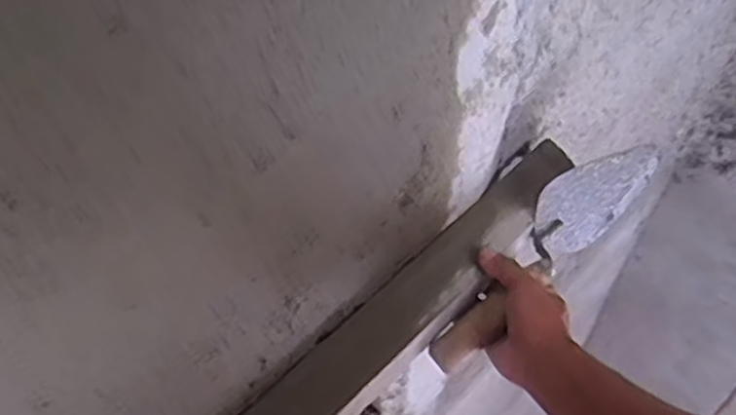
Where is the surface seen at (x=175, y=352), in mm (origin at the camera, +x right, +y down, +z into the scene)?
(-116, 87, 454)

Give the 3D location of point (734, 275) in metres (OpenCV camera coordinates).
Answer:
(0.782, 0.144, 1.603)

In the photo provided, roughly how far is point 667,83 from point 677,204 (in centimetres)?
57.5

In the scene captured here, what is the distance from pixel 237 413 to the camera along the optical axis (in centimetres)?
59.1

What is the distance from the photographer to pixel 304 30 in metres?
0.358

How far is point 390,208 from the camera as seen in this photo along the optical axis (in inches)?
22.62

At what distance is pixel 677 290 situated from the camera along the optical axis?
177.8 centimetres

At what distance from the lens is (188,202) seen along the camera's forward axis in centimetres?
37.3

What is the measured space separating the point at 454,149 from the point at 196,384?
26.2 cm

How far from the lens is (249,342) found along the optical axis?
528 millimetres

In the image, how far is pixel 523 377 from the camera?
1.978ft

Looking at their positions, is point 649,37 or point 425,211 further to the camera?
point 649,37

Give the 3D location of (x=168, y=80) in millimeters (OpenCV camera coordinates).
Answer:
(-82, -52, 310)

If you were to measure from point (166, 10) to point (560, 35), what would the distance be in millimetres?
442

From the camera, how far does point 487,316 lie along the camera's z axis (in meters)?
0.643

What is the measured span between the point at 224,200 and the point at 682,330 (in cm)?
171.4

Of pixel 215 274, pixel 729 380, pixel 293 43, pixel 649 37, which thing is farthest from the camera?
pixel 729 380

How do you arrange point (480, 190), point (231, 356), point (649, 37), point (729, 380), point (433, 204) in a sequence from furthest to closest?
point (729, 380), point (649, 37), point (480, 190), point (433, 204), point (231, 356)

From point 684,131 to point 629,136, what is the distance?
0.356m

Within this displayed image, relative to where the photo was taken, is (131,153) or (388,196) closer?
(131,153)

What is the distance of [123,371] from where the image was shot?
0.422 metres

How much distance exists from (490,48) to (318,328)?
0.259m

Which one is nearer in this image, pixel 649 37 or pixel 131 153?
pixel 131 153
